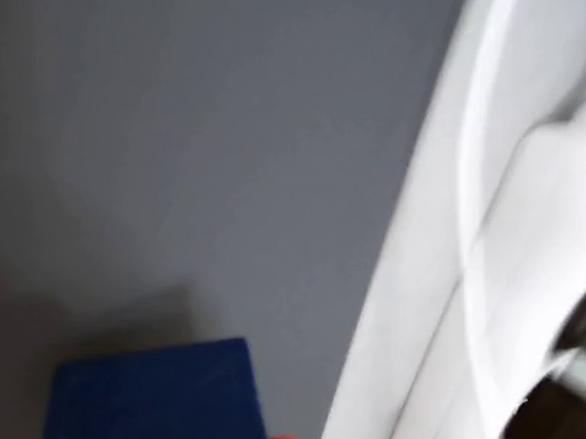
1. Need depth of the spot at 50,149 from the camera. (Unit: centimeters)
I'd say 11.0 centimeters.
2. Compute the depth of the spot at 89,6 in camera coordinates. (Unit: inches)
Looks like 4.1 inches.
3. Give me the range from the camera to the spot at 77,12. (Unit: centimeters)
Roughly 10.3 centimeters.
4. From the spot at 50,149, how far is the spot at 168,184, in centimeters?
Just about 2.9 centimeters.
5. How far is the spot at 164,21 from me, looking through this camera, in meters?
Maybe 0.114 meters.
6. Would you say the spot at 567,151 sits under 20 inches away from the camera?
yes
